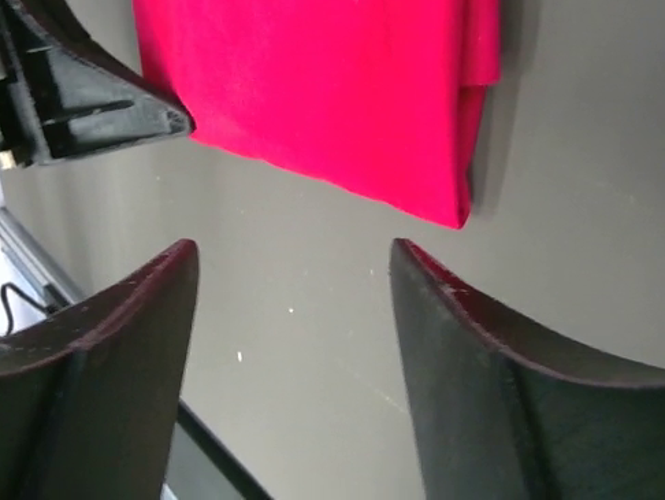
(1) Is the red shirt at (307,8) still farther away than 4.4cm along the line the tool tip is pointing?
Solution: Yes
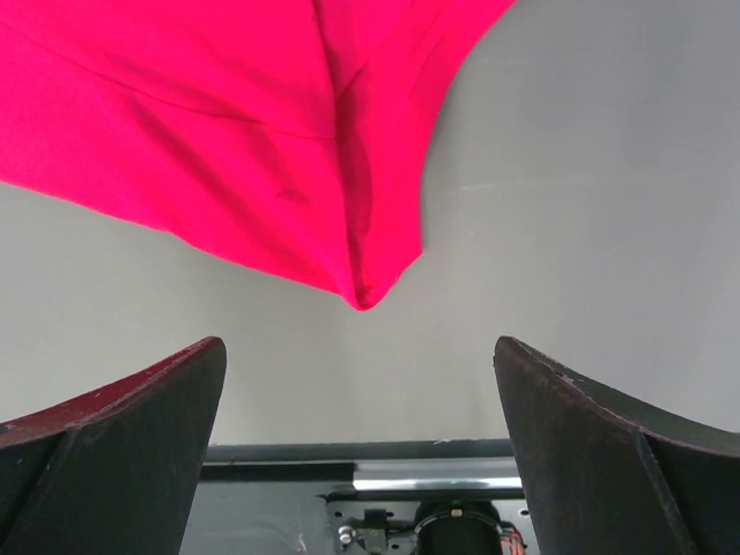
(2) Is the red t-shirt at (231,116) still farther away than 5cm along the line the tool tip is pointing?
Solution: Yes
